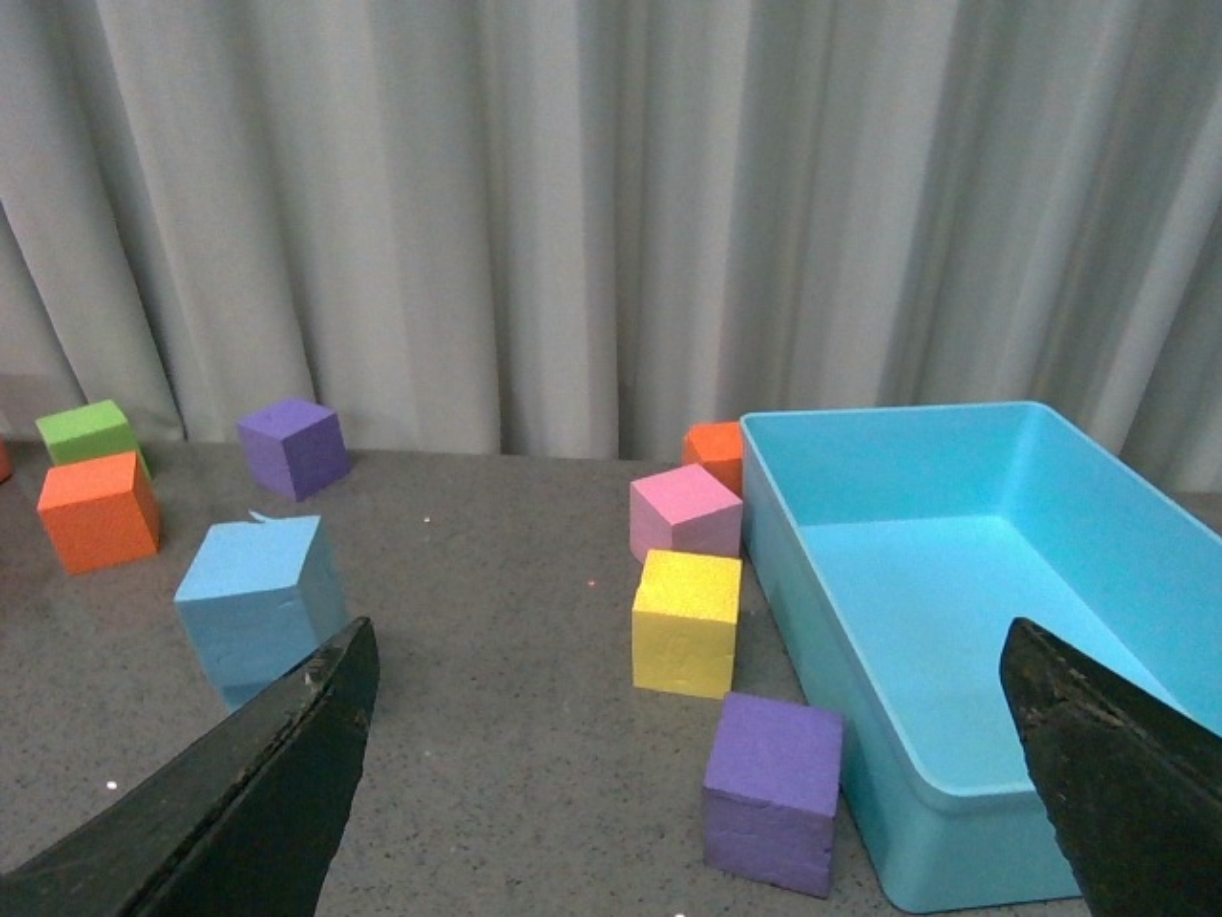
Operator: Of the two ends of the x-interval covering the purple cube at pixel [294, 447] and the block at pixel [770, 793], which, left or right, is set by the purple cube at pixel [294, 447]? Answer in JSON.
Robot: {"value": "left"}
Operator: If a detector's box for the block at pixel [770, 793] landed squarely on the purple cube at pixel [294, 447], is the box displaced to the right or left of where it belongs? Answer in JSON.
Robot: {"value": "left"}
